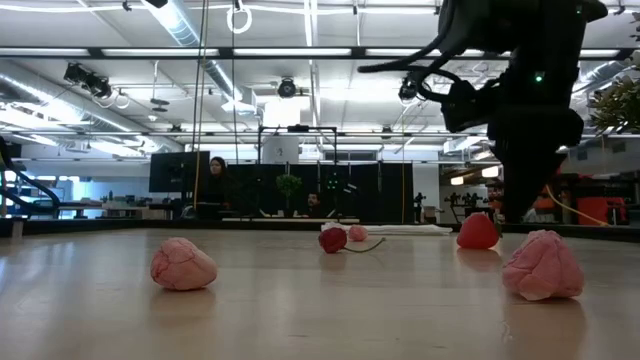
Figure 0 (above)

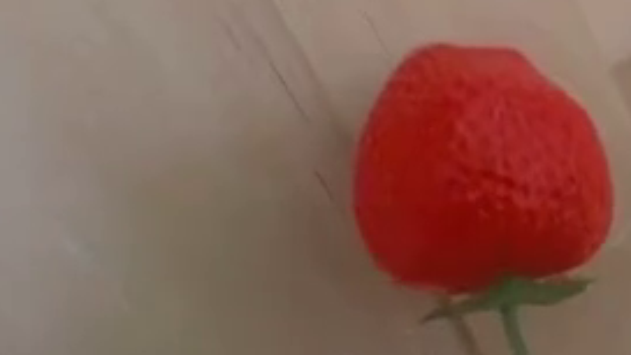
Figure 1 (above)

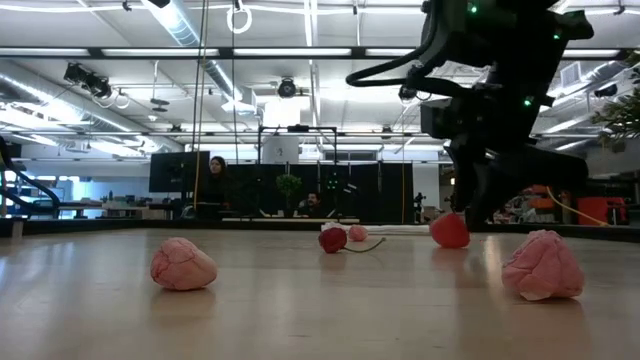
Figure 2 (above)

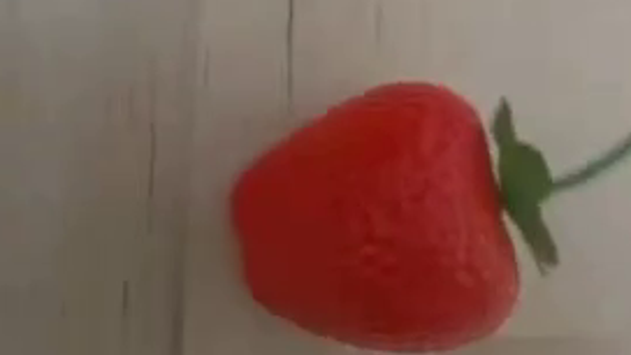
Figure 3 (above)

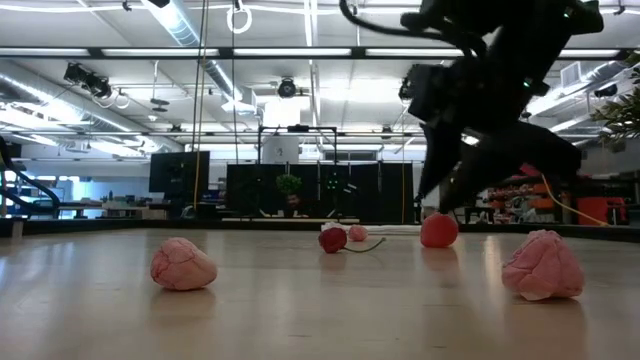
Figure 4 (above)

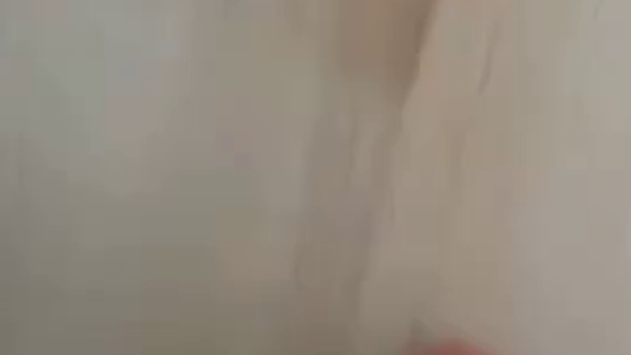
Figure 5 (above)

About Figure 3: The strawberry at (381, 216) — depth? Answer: ~0.098 m
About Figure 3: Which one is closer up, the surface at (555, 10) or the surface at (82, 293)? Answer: The surface at (82, 293)
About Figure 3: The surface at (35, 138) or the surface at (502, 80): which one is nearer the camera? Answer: The surface at (35, 138)
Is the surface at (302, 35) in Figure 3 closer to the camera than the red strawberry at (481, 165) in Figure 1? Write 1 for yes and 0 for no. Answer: 0
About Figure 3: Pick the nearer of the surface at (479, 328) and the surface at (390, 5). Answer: The surface at (479, 328)
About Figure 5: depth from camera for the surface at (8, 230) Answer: ~0.129 m
